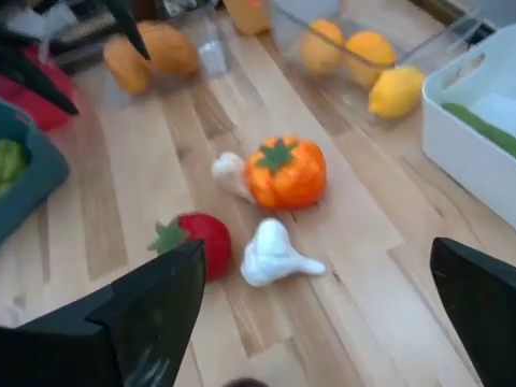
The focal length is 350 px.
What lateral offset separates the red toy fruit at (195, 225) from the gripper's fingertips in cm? 9.2 to the left
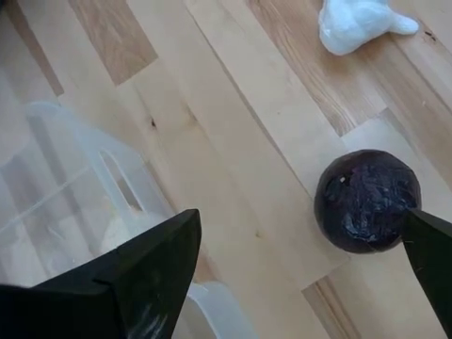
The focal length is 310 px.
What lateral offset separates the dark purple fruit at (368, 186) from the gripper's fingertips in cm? 4.5 to the right
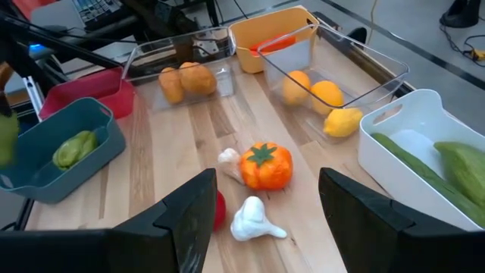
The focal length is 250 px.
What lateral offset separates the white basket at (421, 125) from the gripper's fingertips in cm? 28.0 to the right
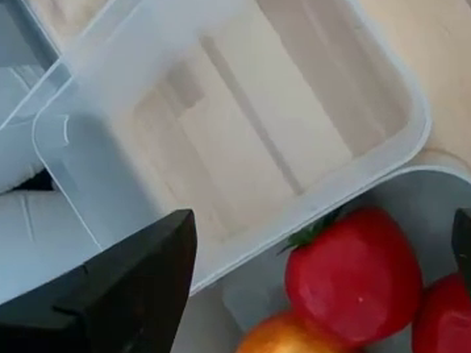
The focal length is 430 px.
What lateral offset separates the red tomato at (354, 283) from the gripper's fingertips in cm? 2.1 to the right
